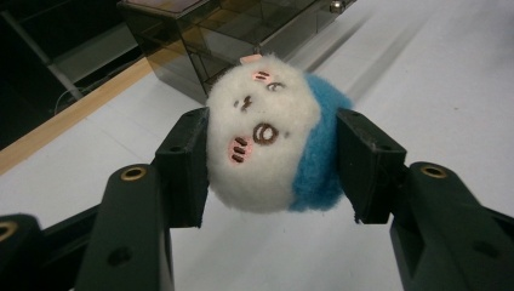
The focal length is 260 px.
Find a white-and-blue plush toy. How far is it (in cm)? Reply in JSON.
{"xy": [273, 106], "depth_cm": 9.7}
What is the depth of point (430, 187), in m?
0.068
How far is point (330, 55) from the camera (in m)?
0.320
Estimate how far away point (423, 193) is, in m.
0.067
